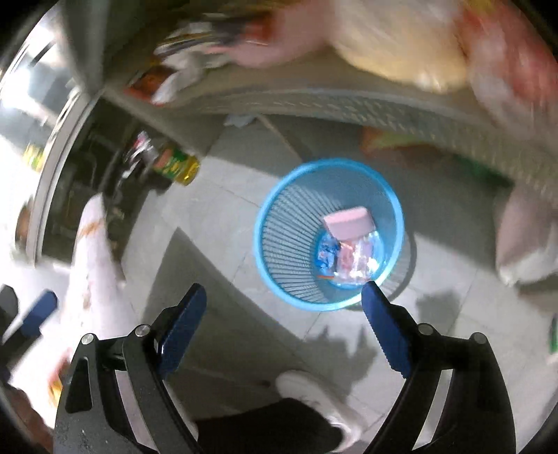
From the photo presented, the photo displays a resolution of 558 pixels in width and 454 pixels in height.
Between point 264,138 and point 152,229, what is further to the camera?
point 152,229

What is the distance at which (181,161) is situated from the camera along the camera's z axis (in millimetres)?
887

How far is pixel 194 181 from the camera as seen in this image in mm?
974

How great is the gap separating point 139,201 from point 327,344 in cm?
145.9

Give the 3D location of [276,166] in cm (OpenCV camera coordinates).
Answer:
(-2.6, -22.0, 73.0)

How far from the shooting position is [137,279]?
1016mm

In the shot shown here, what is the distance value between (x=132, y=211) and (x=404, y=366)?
1.697m

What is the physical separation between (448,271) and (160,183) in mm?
1325

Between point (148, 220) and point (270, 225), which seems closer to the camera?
point (270, 225)

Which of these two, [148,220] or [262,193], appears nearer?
[262,193]

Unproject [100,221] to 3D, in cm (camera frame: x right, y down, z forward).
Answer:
(-39.5, -1.6, 33.3)

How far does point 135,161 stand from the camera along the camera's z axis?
868 mm

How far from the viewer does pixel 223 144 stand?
96.2 centimetres

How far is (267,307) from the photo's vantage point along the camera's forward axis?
0.573 metres

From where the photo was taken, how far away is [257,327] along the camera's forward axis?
0.566 metres

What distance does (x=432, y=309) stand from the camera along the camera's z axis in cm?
36.6

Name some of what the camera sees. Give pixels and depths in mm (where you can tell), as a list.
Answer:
- blue wrapper (327,253): 467 mm
- clear plastic packet (355,260)

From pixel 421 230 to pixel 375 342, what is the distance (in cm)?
28.1
